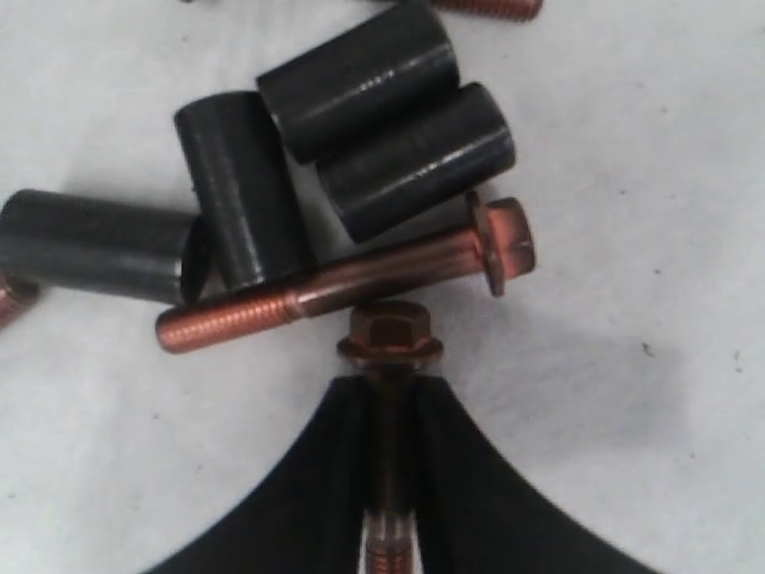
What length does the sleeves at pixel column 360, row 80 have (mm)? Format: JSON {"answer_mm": 34}
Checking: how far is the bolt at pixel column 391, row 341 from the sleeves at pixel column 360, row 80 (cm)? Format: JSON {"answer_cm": 4.7}
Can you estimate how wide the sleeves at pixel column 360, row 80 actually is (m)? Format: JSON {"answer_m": 0.017}
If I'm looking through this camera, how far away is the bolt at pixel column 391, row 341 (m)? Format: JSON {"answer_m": 0.107}
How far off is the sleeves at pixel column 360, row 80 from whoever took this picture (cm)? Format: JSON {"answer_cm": 10.4}
